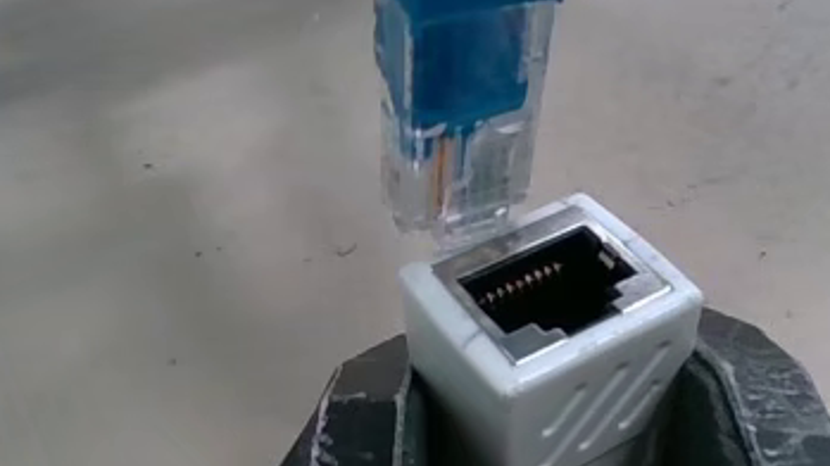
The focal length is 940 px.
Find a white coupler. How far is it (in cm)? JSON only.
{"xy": [550, 386], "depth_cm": 7.1}
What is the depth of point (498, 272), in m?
0.079
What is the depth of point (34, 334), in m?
0.115
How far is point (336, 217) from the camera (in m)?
0.124
